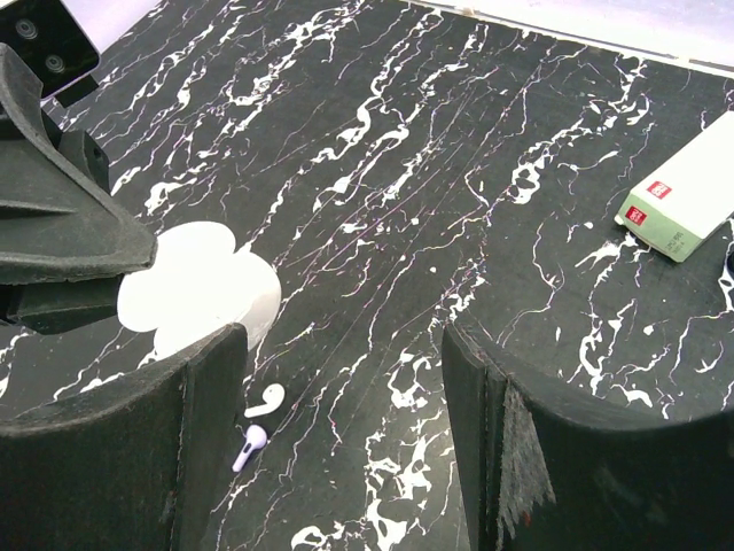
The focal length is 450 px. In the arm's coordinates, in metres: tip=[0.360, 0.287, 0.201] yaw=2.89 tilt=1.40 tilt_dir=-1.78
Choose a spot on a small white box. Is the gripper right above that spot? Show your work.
Small white box: pixel (681, 203)
Spot straight below the gripper: (406, 435)
Gap right in the picture ~ 0.200 m
Gap up in the picture ~ 0.134 m
Picture right, in the arm's axes = (cos(yaw), sin(yaw)) = (cos(2.89), sin(2.89)) = (-0.969, 0.249)
Picture up, in the arm's axes = (-sin(yaw), cos(yaw)) = (-0.249, -0.969)
Move = gap right * picture right + gap up * picture up = 0.200 * (-0.969, 0.249) + 0.134 * (-0.249, -0.969) = (-0.227, -0.080) m
Goal = tip + move = (0.360, 0.287) + (-0.227, -0.080) = (0.133, 0.207) m
Length of the move = sqrt((-0.227)**2 + (-0.080)**2) = 0.241 m
Lined up (within 0.02 m)? 0.241 >= 0.02, so no
